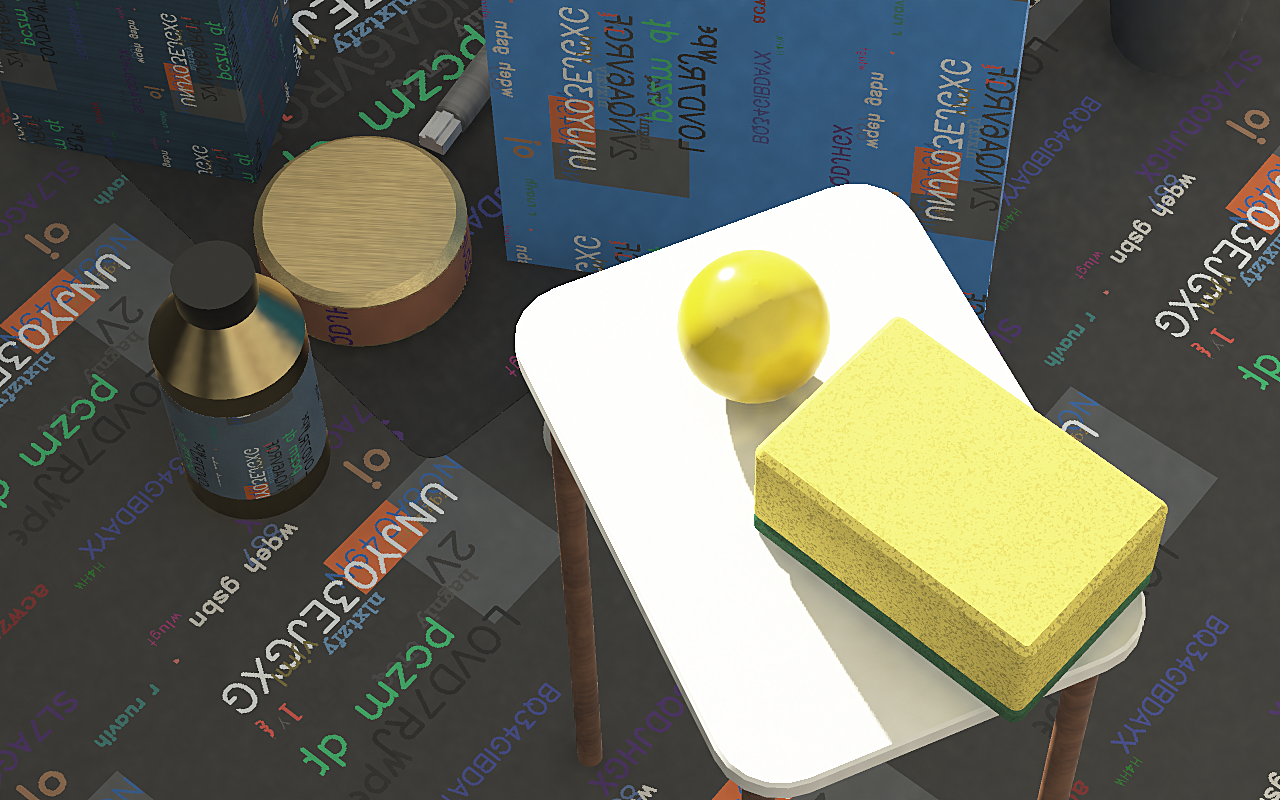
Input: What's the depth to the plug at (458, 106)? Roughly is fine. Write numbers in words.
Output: one hundred twenty centimetres
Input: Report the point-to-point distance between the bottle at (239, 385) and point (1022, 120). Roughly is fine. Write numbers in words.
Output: thirty-seven centimetres
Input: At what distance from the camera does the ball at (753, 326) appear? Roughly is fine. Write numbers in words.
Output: seventy-eight centimetres
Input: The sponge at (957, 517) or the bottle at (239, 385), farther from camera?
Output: the bottle
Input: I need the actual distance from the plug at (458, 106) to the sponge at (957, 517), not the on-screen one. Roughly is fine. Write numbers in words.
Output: fifty centimetres
